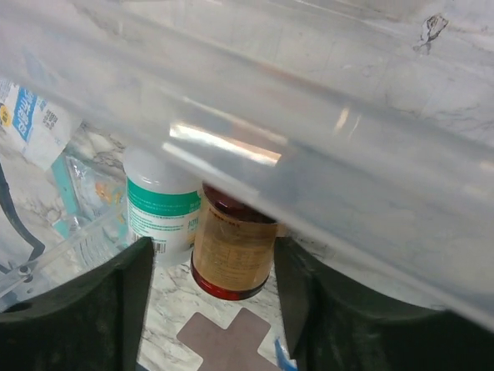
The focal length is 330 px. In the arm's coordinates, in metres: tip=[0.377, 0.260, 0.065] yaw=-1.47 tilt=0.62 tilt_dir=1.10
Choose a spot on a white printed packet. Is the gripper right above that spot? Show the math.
White printed packet: pixel (39, 125)
Going straight down, the gripper lands at: (219, 236)
Offset right in the picture ≈ -0.159 m
Offset up in the picture ≈ 0.020 m
Picture right, in the arm's axes = (cos(yaw), sin(yaw)) = (cos(-1.47), sin(-1.47)) = (0.101, -0.995)
Picture up, in the arm's axes = (-sin(yaw), cos(yaw)) = (0.995, 0.101)
Move = offset right · picture right + offset up · picture up = -0.159 · (0.101, -0.995) + 0.020 · (0.995, 0.101) = (0.004, 0.160) m
New position = tip + move = (0.377, 0.260) + (0.004, 0.160) = (0.381, 0.420) m
Distance to move = √(0.004² + 0.160²) = 0.160 m
Lined up (within 0.02 m)? 0.160 ≥ 0.02, so no
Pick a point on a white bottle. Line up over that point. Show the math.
White bottle: pixel (163, 192)
Going straight down, the gripper lands at: (219, 236)
Offset right in the picture ≈ -0.034 m
Offset up in the picture ≈ 0.012 m
Picture right, in the arm's axes = (cos(yaw), sin(yaw)) = (cos(-1.47), sin(-1.47)) = (0.101, -0.995)
Picture up, in the arm's axes = (-sin(yaw), cos(yaw)) = (0.995, 0.101)
Move = offset right · picture right + offset up · picture up = -0.034 · (0.101, -0.995) + 0.012 · (0.995, 0.101) = (0.009, 0.035) m
New position = tip + move = (0.377, 0.260) + (0.009, 0.035) = (0.386, 0.295) m
Distance to move = √(0.009² + 0.035²) = 0.036 m
Lined up before the move (within 0.02 m)? 0.036 ≥ 0.02, so no
